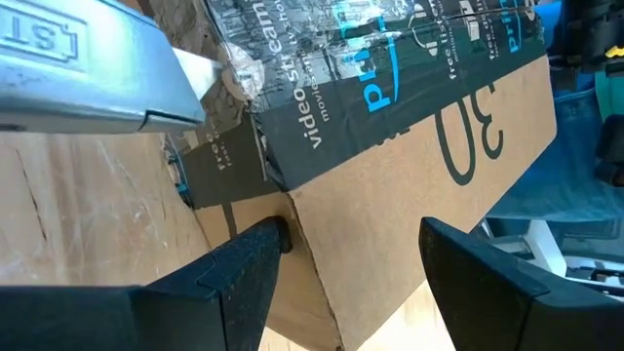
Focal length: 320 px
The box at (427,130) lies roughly 3 inches from the fingertips.
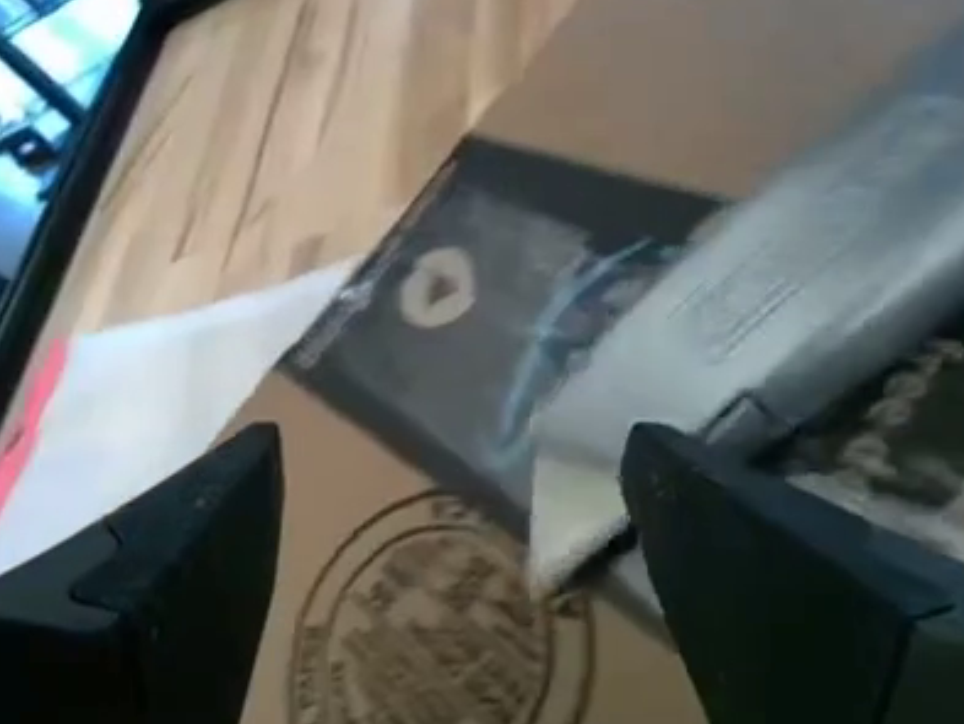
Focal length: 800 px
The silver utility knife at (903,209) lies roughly 3 inches from the fingertips.
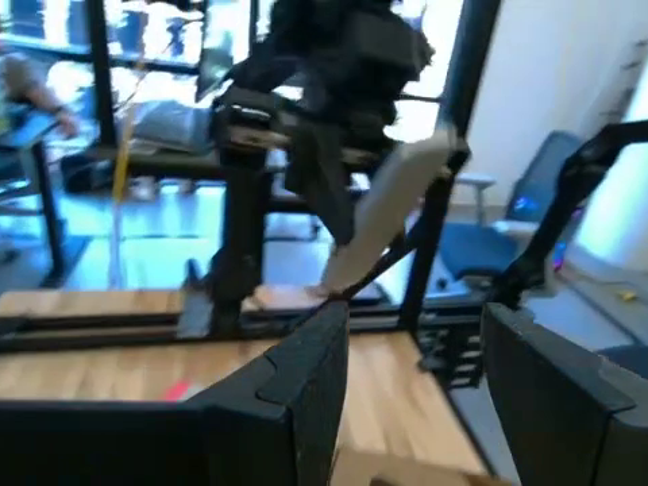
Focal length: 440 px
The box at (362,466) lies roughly 10 inches from the fingertips.
